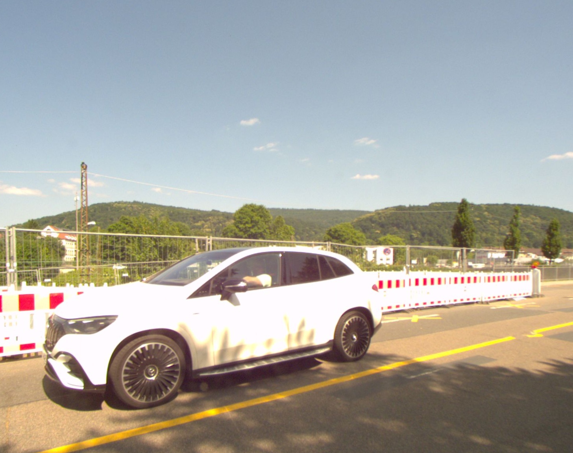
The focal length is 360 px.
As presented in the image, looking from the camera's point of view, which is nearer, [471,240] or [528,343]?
[528,343]

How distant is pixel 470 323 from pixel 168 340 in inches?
335

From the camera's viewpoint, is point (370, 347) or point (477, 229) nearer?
point (370, 347)

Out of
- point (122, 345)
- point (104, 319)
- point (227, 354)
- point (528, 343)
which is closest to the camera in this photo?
point (122, 345)

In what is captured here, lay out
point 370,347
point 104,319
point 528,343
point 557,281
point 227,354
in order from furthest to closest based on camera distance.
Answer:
1. point 557,281
2. point 528,343
3. point 370,347
4. point 227,354
5. point 104,319

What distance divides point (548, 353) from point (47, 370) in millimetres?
7959

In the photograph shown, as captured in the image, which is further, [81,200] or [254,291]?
[81,200]

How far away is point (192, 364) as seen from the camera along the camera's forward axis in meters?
3.47

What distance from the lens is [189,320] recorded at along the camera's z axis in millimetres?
3604

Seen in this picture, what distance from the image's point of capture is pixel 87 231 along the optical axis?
95.2 feet

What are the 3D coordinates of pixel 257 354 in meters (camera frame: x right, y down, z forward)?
(-0.36, 1.49, 4.01)

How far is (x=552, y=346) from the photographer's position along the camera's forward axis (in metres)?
7.18

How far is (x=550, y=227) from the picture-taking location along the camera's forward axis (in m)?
36.7

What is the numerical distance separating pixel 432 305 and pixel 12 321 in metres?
11.0

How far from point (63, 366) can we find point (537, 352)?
7.59 meters

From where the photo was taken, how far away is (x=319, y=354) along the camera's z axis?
183 inches

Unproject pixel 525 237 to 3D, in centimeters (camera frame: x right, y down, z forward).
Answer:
(1906, 118, 3192)

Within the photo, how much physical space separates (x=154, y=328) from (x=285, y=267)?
200cm

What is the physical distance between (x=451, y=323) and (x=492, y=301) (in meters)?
5.20

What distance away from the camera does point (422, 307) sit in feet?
36.7

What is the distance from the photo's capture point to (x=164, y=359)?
3.27m

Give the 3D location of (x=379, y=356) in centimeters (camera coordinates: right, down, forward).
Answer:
(138, 198, 544)

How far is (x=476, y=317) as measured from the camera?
10.6 m
